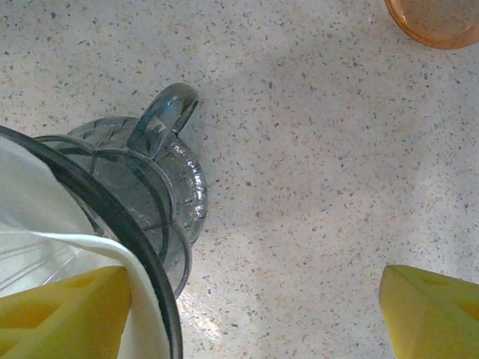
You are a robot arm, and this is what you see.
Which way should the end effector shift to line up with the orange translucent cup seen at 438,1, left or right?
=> right
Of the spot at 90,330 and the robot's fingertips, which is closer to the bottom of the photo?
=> the spot at 90,330
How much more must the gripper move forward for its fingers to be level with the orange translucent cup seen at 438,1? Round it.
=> 21cm
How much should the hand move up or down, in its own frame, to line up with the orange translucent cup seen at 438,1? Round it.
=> up: 7cm
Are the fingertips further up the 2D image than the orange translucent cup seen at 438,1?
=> no
